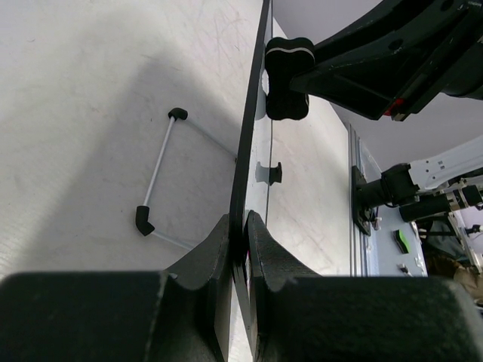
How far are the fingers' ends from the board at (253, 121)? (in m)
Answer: Around 0.05 m.
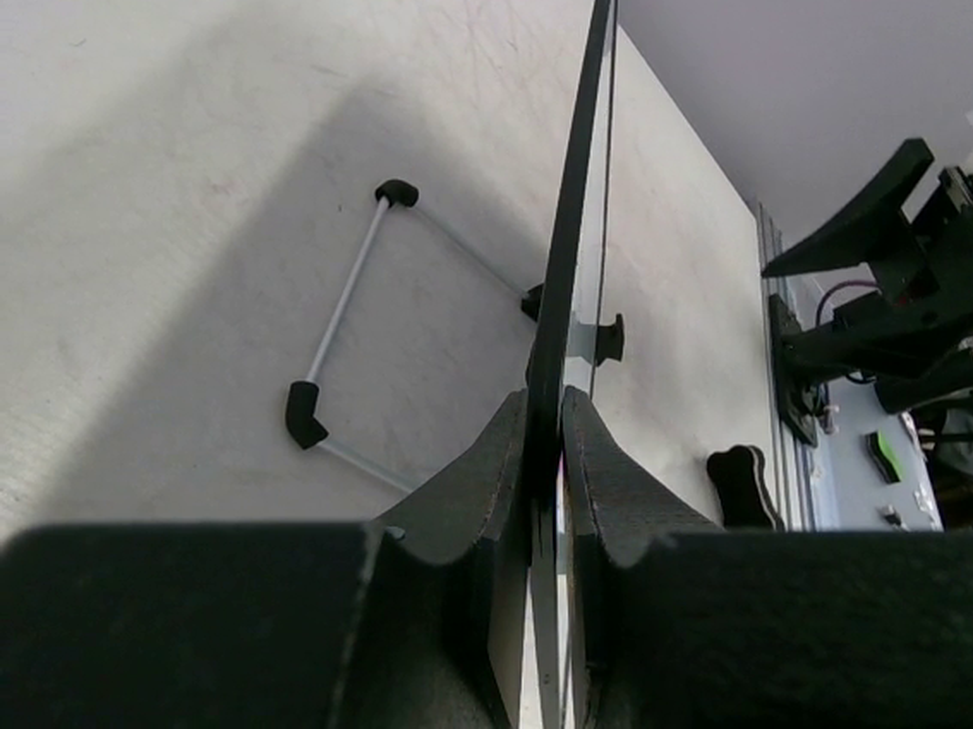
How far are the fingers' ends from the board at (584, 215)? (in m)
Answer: Around 0.04 m.
